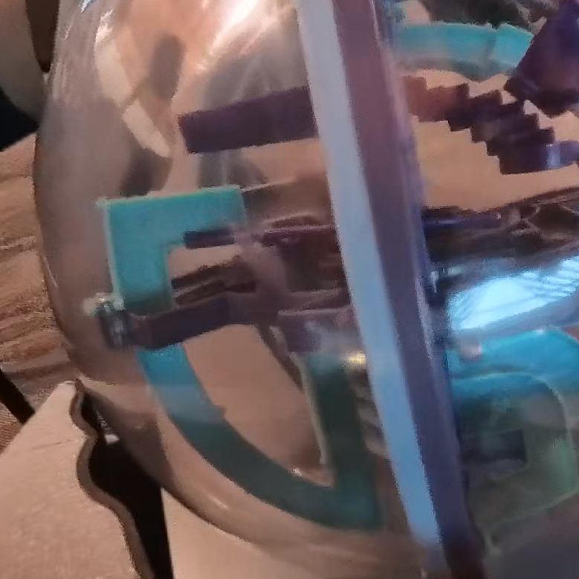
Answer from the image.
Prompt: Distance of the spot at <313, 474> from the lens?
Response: Somewhere near 88 mm.

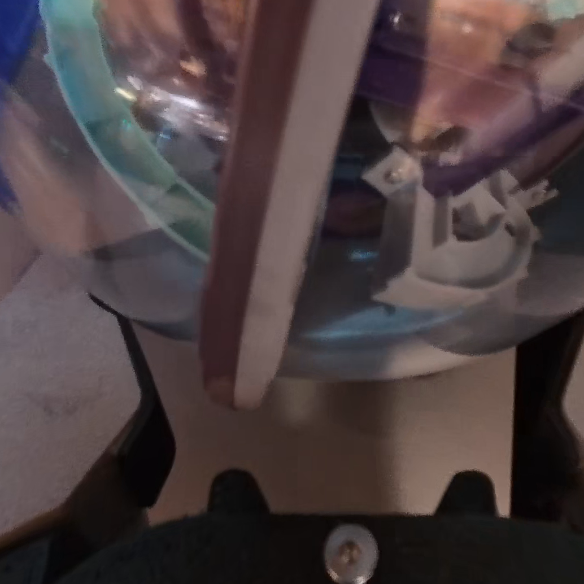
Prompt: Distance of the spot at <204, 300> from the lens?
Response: Somewhere near 68 mm.

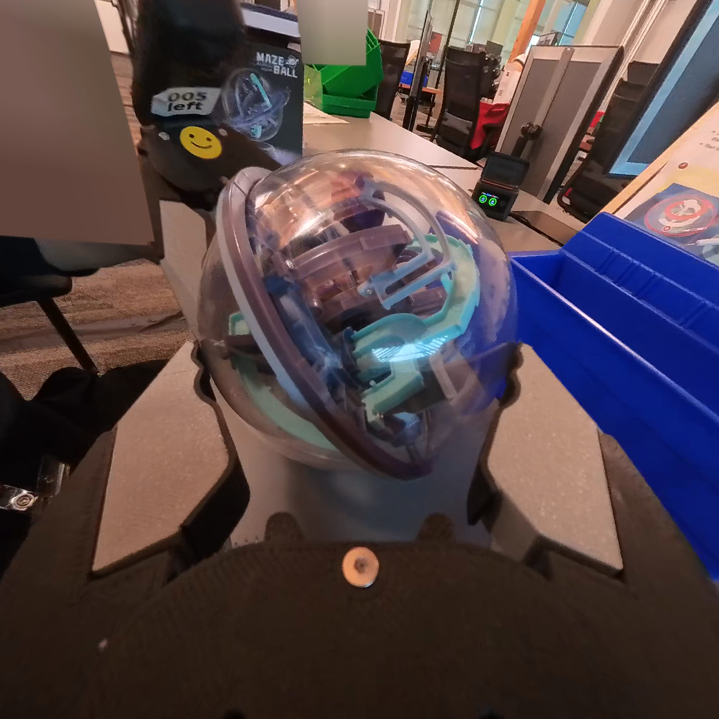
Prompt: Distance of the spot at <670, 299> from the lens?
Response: Somewhere near 285 mm.

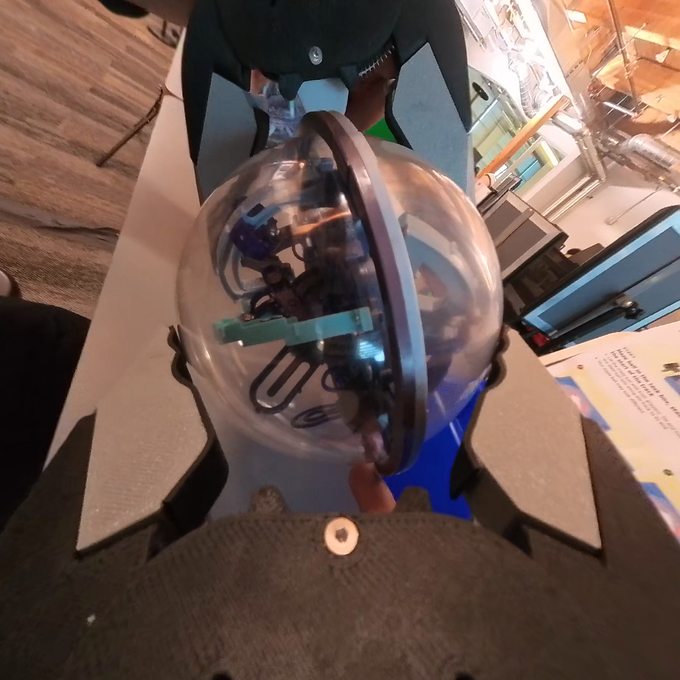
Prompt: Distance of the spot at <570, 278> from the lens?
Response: Somewhere near 619 mm.

